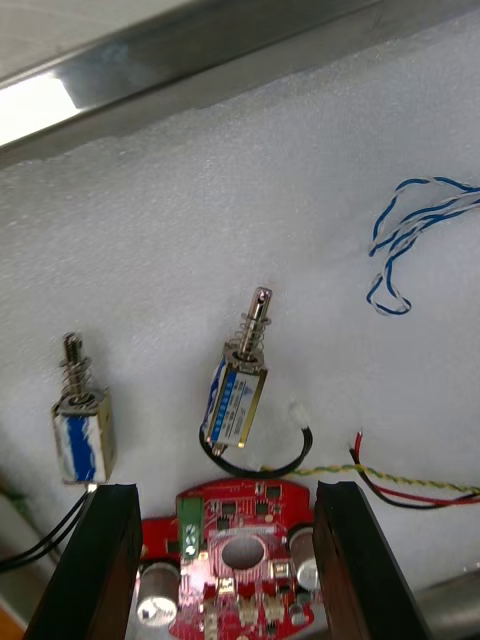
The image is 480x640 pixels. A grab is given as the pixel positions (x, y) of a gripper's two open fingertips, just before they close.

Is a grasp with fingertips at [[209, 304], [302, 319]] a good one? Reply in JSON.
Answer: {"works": false, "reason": "slips"}

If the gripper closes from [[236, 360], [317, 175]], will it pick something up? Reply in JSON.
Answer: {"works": false, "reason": "finger_hits_object"}

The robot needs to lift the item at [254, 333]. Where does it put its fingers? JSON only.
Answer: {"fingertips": [[182, 365], [286, 382]]}

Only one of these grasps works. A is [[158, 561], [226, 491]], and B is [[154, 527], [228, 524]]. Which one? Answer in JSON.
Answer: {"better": "B", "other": "blocked"}

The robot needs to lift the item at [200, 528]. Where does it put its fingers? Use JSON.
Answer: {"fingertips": [[152, 498], [223, 553]]}

